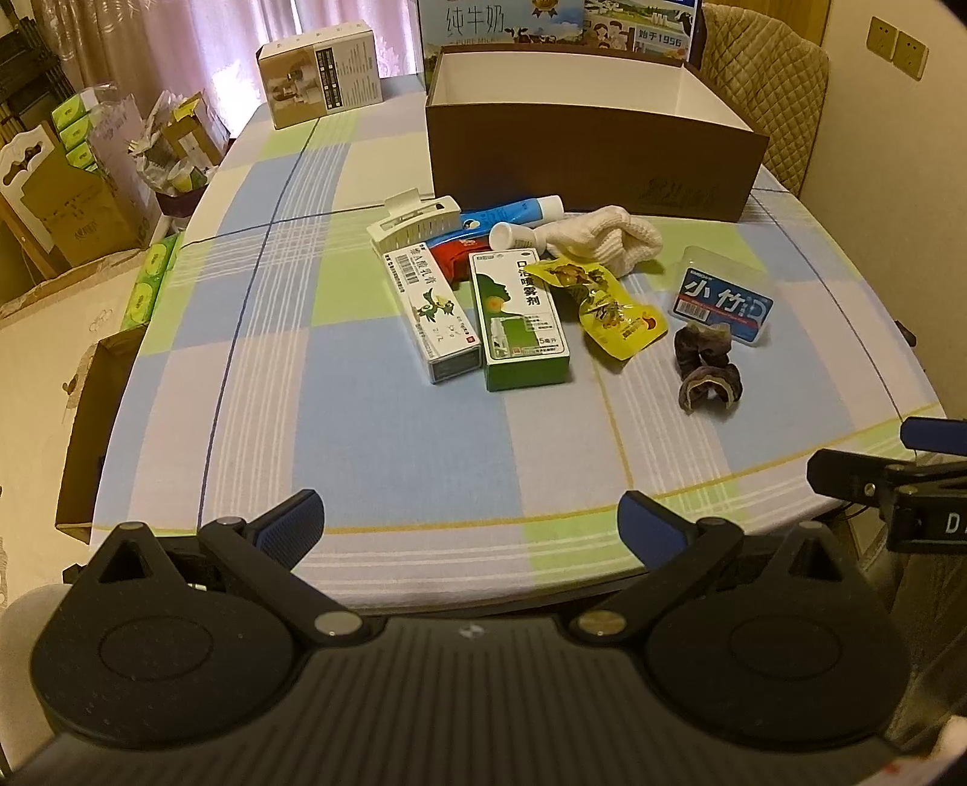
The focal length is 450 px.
right or left: where does the small carton seen at (525, 345) have to go to get to the blue label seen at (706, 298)?
a: right b: left
a

What is the camera-frame offset (left/right, up/down, forward/back) of the brown cardboard box seen at (592, 126) relative to the yellow snack pouch seen at (619, 323)?
a: left: 0.006 m, then down: 0.184 m, then forward: 0.013 m b: left: 0.006 m, then up: 0.184 m, then forward: 0.013 m
b

Relative to the photo, should the brown cardboard box seen at (592, 126) be pushed down or up so it arrives at the small carton seen at (525, 345)?
a: up b: down
b

